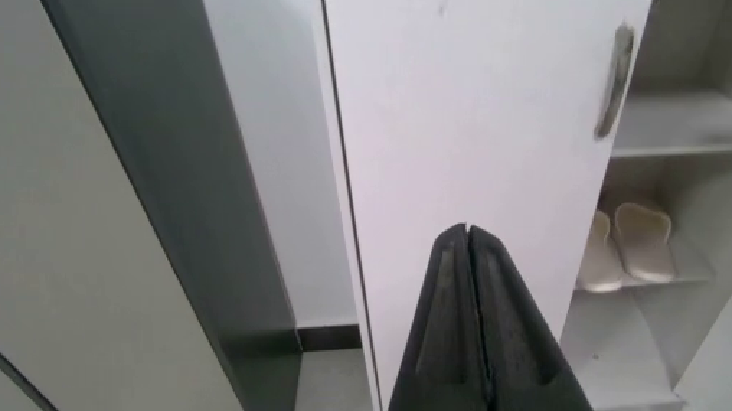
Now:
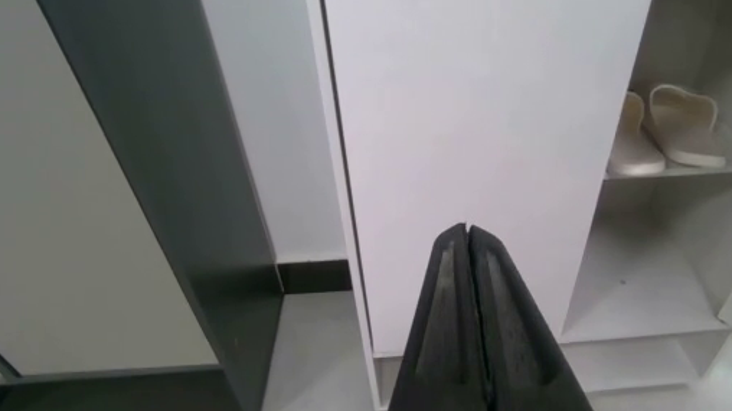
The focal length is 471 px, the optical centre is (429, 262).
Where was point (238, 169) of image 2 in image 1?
[268, 259]
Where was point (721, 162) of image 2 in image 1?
[669, 278]
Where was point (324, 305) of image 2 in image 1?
[338, 361]
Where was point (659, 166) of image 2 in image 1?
[617, 284]
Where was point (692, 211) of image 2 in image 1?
[656, 294]
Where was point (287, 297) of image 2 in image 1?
[305, 355]
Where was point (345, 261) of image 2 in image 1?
[356, 322]
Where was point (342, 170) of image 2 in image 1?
[363, 303]
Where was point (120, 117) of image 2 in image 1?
[192, 268]
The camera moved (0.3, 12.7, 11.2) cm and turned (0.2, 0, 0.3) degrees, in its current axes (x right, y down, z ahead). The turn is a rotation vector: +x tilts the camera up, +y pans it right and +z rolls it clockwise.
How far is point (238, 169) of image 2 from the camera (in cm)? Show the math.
In image 1: (268, 259)
Lens distortion: small
Corrected for the turn = (268, 259) rotated by (-0.2, 0, -0.3) degrees = (268, 261)
Shift in y = 261 - 169 = 92 px
Pixels from centre = 261 - 262 = -1 px
Depth = (focal length * move down - pixels from centre * move ahead) / shift = (471 * 12.7 - (-1) * 11.2) / 92 = (5981.7 - (-11.2)) / 92 = 5992.9 / 92 = 65.1 cm
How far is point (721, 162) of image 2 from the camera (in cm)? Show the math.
In image 1: (669, 278)
Lens distortion: small
Corrected for the turn = (669, 278) rotated by (-0.2, 0, -0.3) degrees = (669, 278)
Shift in y = 278 - 162 = 116 px
Pixels from centre = 278 - 262 = 16 px
Depth = (focal length * move down - pixels from centre * move ahead) / shift = (471 * 12.7 - 16 * 11.2) / 116 = (5981.7 - 179.2) / 116 = 5802.5 / 116 = 50.0 cm
